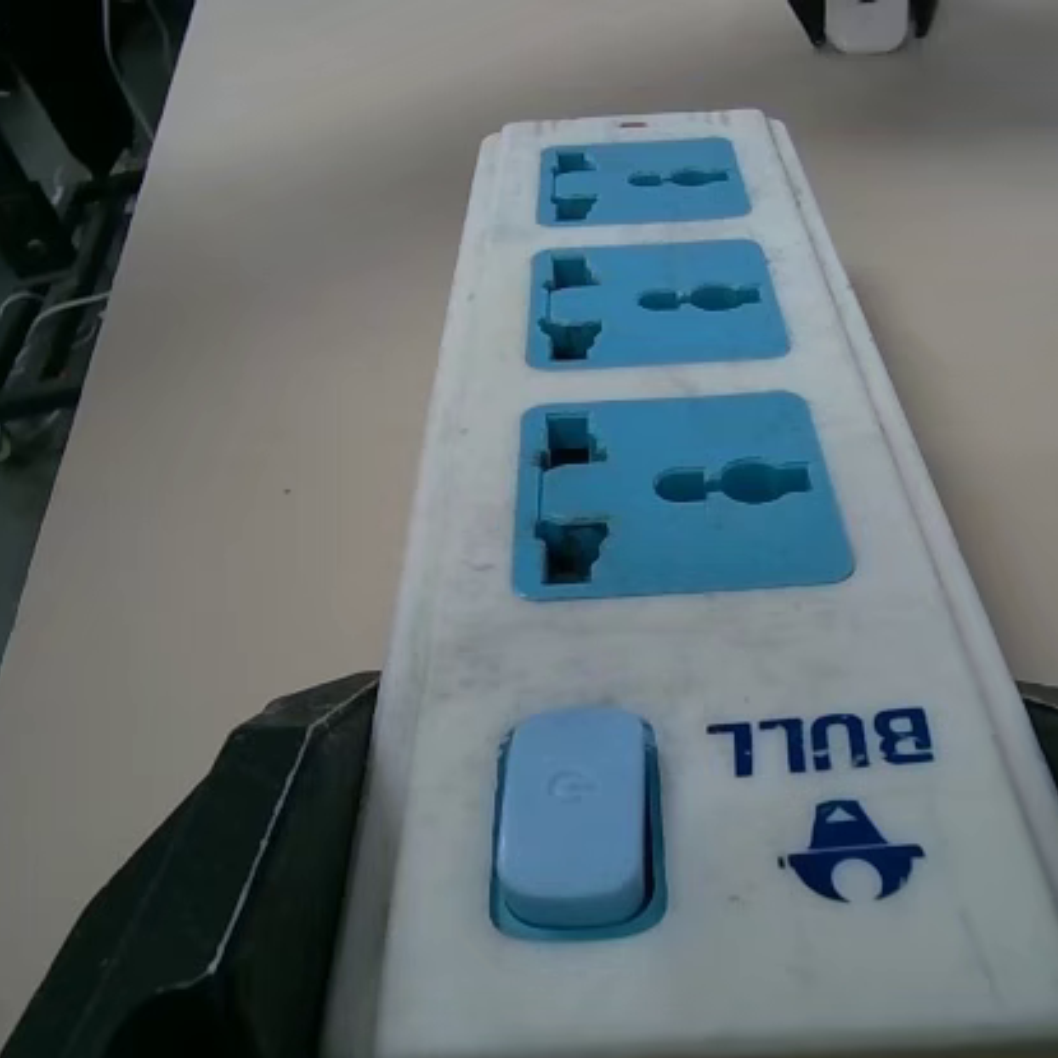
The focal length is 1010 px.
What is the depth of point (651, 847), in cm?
7.0
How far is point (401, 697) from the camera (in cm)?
8.3
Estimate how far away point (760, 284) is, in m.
0.129
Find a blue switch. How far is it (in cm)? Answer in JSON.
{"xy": [579, 842], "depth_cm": 6.8}
